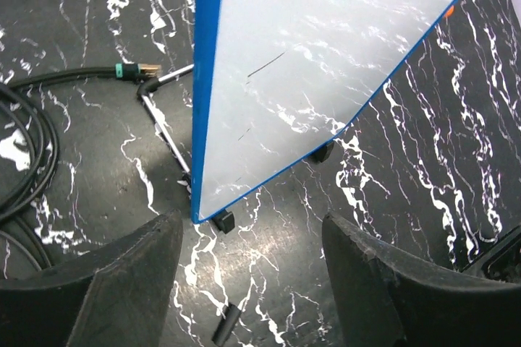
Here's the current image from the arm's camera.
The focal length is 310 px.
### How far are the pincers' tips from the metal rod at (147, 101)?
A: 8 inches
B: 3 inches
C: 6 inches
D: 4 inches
A: 8 inches

